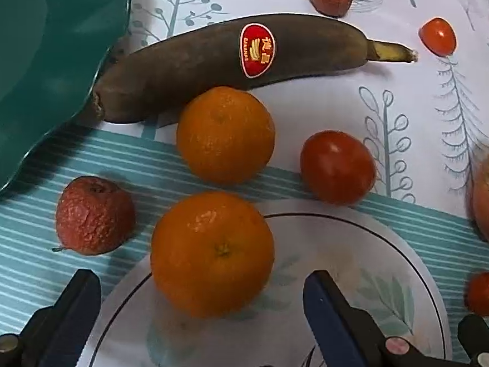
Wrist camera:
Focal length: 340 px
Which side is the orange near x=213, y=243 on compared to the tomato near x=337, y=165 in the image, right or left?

left

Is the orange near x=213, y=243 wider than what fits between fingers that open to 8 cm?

no

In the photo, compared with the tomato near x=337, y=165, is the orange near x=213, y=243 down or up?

down

